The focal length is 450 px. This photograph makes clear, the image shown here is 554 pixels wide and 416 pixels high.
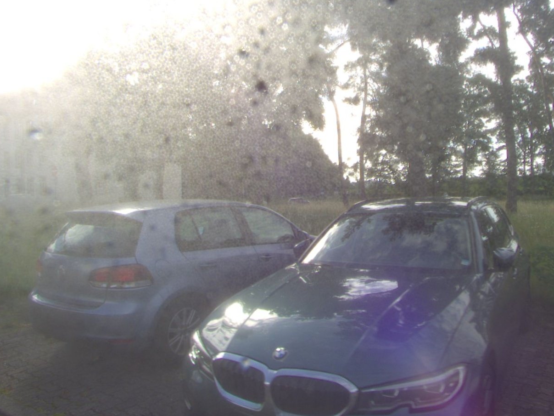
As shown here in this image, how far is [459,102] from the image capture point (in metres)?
8.76

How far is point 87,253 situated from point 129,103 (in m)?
28.8

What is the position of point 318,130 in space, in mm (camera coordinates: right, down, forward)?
(2104, -3725, 22378)

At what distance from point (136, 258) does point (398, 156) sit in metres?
5.96

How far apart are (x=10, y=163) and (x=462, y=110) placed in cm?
6609

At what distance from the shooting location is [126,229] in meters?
4.22

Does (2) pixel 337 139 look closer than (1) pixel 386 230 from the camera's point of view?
No

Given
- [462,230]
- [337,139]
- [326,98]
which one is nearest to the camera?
[462,230]

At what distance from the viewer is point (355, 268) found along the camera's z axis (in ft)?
15.3

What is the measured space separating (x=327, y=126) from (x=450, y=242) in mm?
17922

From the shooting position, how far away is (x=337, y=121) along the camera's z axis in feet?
126

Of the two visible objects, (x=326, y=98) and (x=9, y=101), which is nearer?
(x=326, y=98)

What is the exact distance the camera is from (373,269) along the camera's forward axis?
14.3 feet

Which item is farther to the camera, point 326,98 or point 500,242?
point 326,98

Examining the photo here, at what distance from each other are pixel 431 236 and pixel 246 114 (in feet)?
63.7

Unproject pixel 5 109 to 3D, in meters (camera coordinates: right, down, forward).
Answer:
(-11.44, -4.02, 20.03)

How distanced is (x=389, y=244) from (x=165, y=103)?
21.5m

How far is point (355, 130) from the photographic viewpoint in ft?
173

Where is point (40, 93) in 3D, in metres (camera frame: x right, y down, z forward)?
(-10.27, -4.84, 20.50)

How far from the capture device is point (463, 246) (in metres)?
4.15

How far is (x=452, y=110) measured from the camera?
341 inches

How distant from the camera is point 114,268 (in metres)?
3.91

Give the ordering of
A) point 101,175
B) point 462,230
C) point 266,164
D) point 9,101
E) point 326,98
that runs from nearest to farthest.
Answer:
point 462,230 < point 326,98 < point 9,101 < point 266,164 < point 101,175
